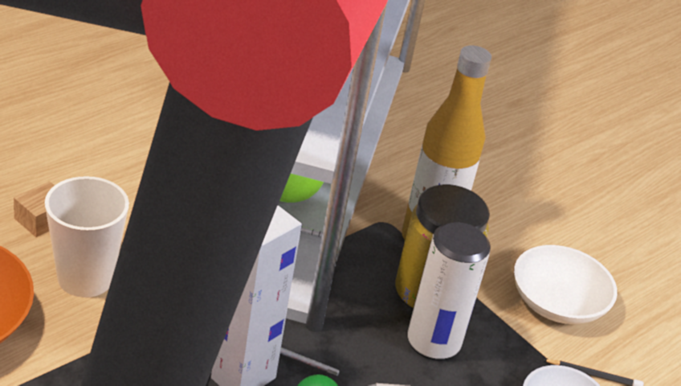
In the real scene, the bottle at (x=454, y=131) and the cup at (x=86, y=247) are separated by 368 mm, point to point.
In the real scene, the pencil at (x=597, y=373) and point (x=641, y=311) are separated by 120 mm, point to point.
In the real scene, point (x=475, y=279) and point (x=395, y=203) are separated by 255 mm, point to point.
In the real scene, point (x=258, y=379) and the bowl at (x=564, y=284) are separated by 362 mm, point to point.
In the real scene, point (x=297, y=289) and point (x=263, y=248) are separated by 222 mm, point to point.
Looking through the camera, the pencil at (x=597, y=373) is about 1177 mm away.
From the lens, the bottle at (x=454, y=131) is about 1193 mm away.
